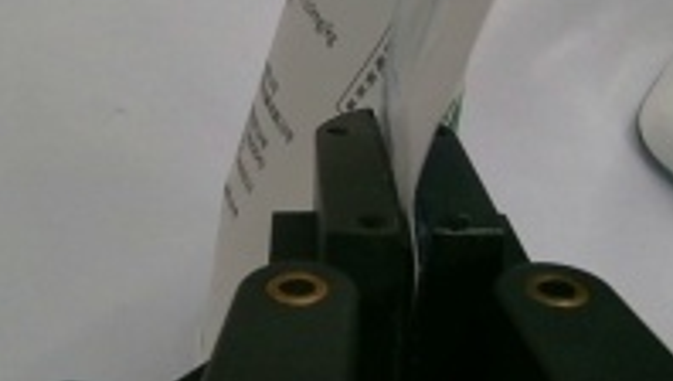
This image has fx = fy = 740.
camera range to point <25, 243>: 18.4 centimeters
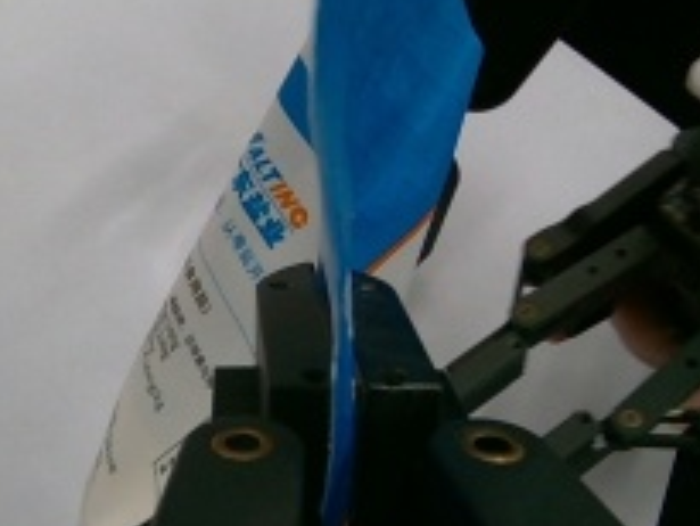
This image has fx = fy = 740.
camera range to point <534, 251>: 24.9 centimeters
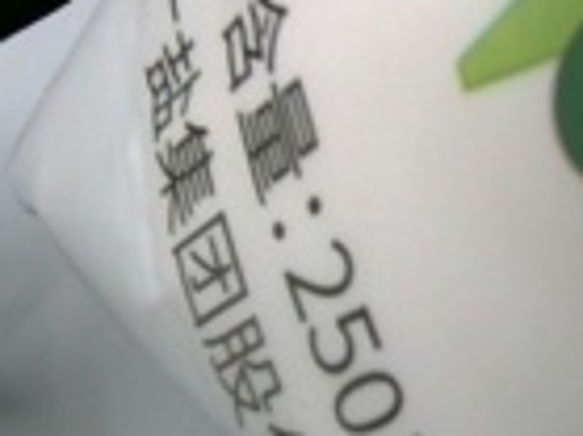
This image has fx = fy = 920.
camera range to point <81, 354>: 24.0 centimeters
